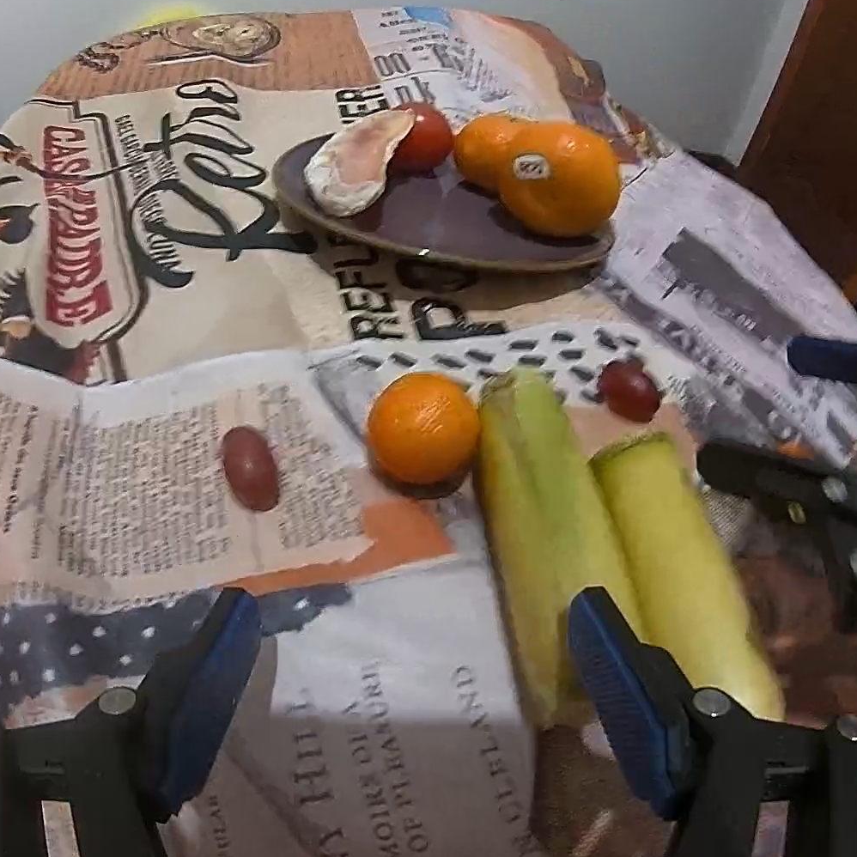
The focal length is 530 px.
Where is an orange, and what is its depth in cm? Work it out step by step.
Location: (422, 422)
Edge pixels: (423, 372), (423, 484)
Span in the image = 484 − 372 = 112 px
Actual span ≈ 3.6 cm
Distance = focal length × actual span / span in the image = 530 × 3.6 / 112 = 17.0 cm
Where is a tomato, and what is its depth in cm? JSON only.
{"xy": [427, 142], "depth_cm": 28.3}
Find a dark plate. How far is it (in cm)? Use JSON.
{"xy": [427, 216], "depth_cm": 26.9}
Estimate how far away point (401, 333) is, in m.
0.221
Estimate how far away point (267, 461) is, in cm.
16.7
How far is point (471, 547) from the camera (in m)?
0.166
